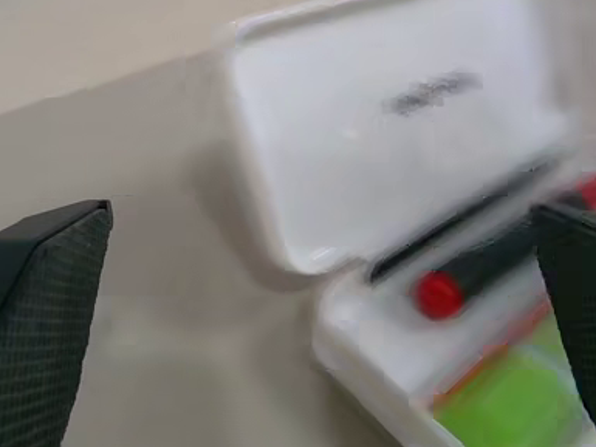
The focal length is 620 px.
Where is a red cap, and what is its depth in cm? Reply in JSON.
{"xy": [437, 294], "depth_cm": 20.1}
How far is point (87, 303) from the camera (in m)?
0.091
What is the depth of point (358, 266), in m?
0.212
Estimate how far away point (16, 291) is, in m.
0.067
